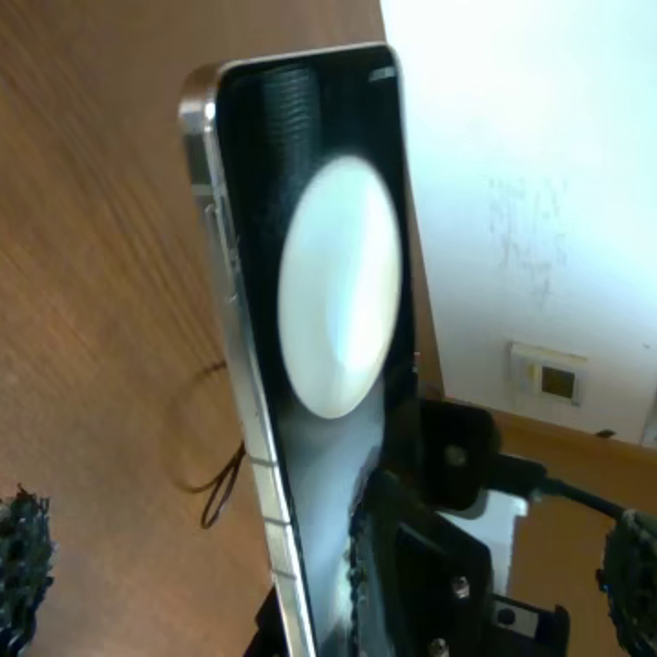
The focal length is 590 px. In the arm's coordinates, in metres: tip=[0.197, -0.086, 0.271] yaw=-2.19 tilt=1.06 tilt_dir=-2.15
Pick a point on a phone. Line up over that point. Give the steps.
Phone: at (291, 119)
Going straight down, the gripper lands: left of the picture
Offset right in the picture: about 0.030 m
Offset up in the picture: about 0.061 m
Picture right, in the arm's axes = (cos(yaw), sin(yaw)) = (cos(-2.19), sin(-2.19)) = (-0.580, -0.814)
Picture up, in the arm's axes = (-sin(yaw), cos(yaw)) = (0.814, -0.580)
Move = offset right * picture right + offset up * picture up = 0.030 * (-0.580, -0.814) + 0.061 * (0.814, -0.580) = (0.032, -0.060) m
New position = tip + move = (0.197, -0.086) + (0.032, -0.060) = (0.229, -0.146) m
Length of the move = sqrt(0.032^2 + (-0.060)^2) = 0.068 m
Lined up already (within 0.02 m)? 0.068 >= 0.02, so no
